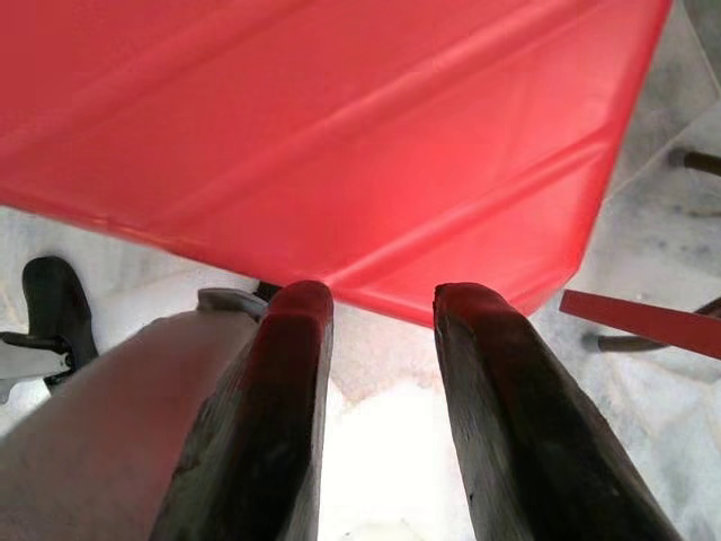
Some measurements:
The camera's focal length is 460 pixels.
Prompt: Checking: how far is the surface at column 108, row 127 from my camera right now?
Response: 6.1 inches

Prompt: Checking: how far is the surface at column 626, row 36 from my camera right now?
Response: 6.0 inches

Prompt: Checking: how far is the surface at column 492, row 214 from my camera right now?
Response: 6.4 inches

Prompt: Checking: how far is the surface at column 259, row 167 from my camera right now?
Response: 6.3 inches

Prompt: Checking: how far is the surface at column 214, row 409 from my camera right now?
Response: 2.4 inches

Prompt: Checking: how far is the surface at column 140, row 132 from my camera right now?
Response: 6.1 inches

